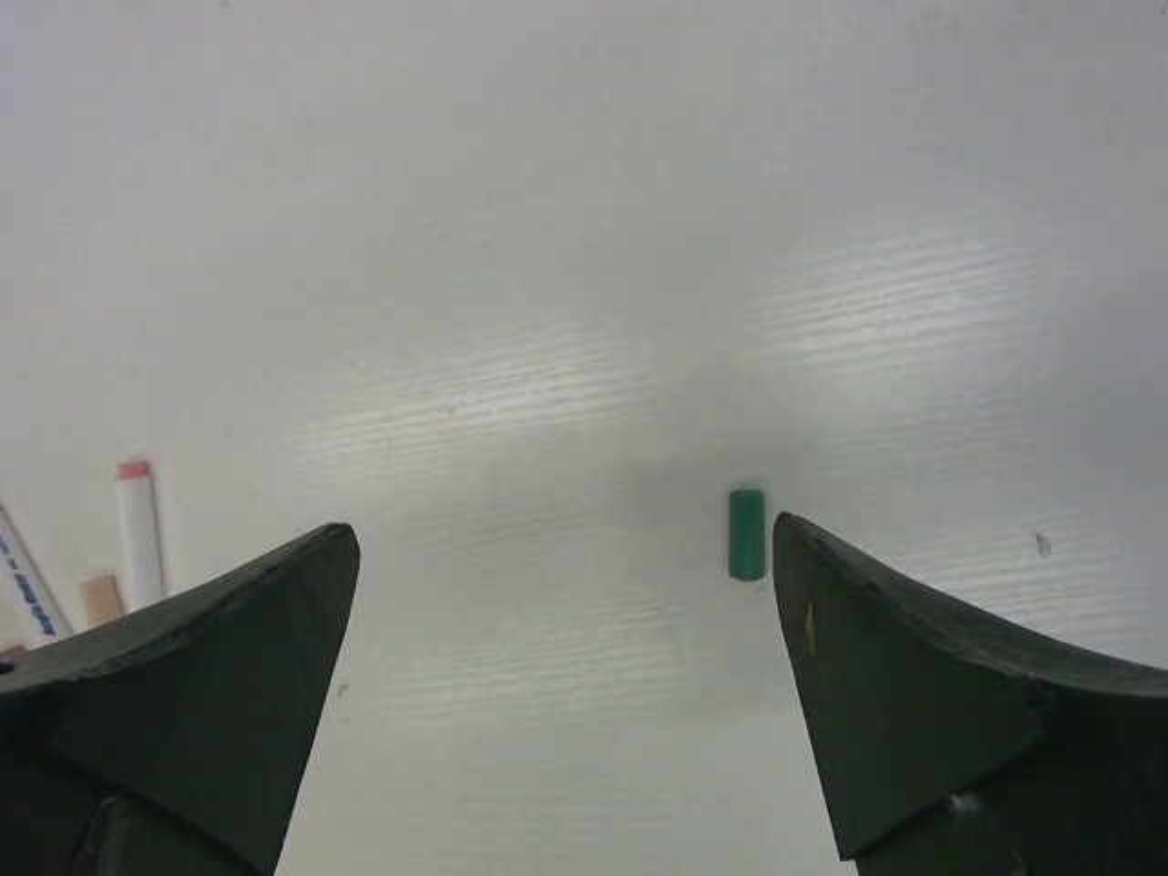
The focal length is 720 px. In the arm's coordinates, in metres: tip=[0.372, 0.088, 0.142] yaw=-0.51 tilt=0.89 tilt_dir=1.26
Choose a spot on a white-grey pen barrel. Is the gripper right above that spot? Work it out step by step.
White-grey pen barrel: at (139, 579)
Going straight down, the gripper lands at: (652, 490)
Offset right in the image ~ -0.226 m
Offset up in the image ~ -0.040 m
Image right, in the arm's axes = (cos(yaw), sin(yaw)) = (cos(-0.51), sin(-0.51)) = (0.873, -0.488)
Image up, in the arm's axes = (-sin(yaw), cos(yaw)) = (0.488, 0.873)
Move = offset right * image right + offset up * image up = -0.226 * (0.873, -0.488) + (-0.040) * (0.488, 0.873) = (-0.217, 0.075) m
New position = tip + move = (0.372, 0.088) + (-0.217, 0.075) = (0.155, 0.163) m
Distance to move = sqrt((-0.217)**2 + 0.075**2) = 0.230 m
Lined up (within 0.02 m)? 0.230 >= 0.02, so no
